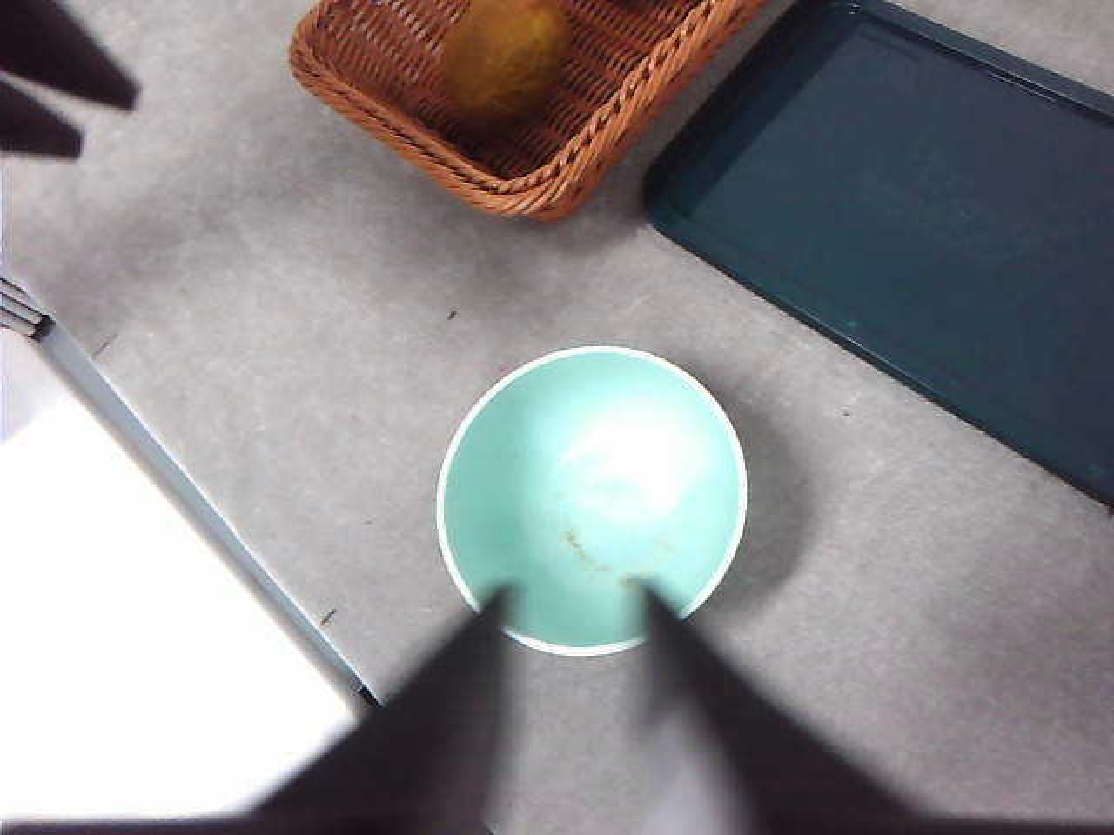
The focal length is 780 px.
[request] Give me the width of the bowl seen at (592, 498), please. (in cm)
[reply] It's about 12.3 cm across.
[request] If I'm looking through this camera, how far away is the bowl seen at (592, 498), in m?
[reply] I'd estimate 0.351 m.
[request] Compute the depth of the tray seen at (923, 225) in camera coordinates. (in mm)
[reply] Roughly 355 mm from the viewpoint.
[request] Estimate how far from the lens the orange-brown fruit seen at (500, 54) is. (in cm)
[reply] Looks like 37.9 cm.
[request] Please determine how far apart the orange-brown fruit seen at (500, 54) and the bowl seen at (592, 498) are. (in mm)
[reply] About 217 mm, straight-line.
